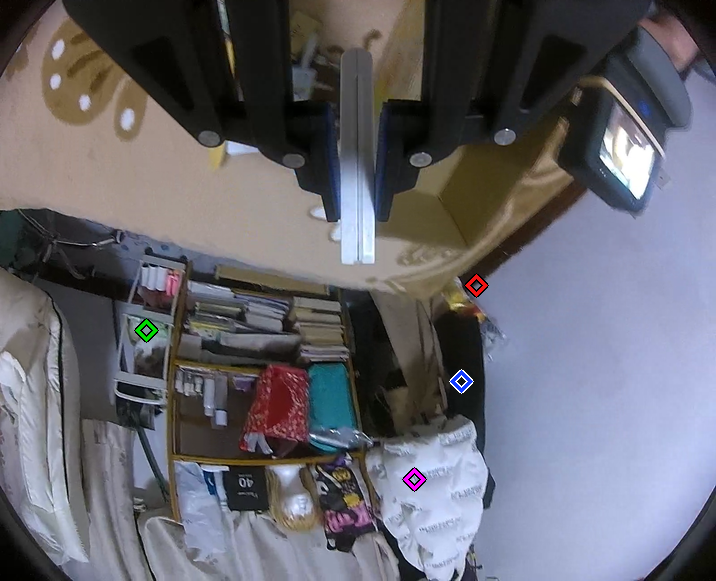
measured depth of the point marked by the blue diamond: 95.9 centimetres
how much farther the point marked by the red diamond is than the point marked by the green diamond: 58.5 centimetres
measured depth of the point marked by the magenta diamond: 64.6 centimetres
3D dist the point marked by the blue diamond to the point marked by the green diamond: 116.1 centimetres
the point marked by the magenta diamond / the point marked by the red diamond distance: 98.6 centimetres
